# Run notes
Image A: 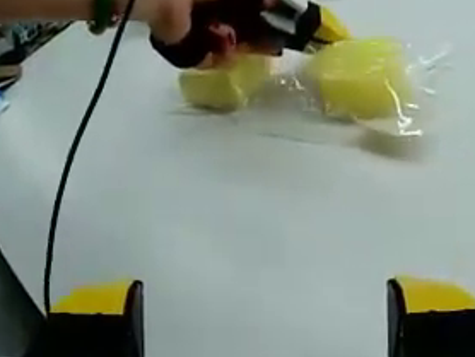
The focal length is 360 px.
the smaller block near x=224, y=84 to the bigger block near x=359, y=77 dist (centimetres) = 14.5
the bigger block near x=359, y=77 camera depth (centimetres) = 26.3
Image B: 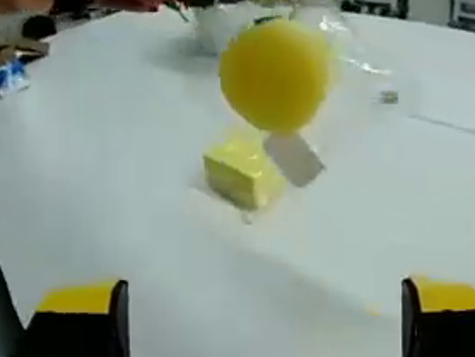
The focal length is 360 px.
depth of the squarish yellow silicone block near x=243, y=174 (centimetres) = 38.8
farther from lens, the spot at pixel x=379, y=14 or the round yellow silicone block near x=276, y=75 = spot at pixel x=379, y=14
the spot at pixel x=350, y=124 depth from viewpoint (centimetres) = 51.6
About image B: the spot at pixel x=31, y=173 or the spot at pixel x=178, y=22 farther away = spot at pixel x=178, y=22
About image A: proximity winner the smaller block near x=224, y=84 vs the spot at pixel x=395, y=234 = spot at pixel x=395, y=234
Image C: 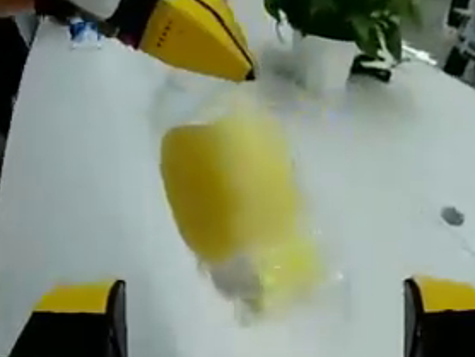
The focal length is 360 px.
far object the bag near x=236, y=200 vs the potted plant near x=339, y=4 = potted plant
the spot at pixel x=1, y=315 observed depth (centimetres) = 30.4
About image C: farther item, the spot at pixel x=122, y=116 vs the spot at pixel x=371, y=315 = spot at pixel x=122, y=116
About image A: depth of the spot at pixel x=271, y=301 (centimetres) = 20.3
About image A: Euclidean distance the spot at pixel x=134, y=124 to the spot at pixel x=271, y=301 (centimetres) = 31.8
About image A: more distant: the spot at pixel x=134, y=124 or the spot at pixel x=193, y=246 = spot at pixel x=134, y=124
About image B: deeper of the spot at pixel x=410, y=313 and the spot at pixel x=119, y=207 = spot at pixel x=119, y=207
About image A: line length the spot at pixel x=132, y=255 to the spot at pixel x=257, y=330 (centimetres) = 12.7
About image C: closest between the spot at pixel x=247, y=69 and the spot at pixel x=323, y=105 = spot at pixel x=247, y=69
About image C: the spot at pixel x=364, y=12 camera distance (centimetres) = 62.3
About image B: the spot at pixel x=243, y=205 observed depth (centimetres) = 40.6
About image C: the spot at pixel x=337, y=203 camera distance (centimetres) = 49.1
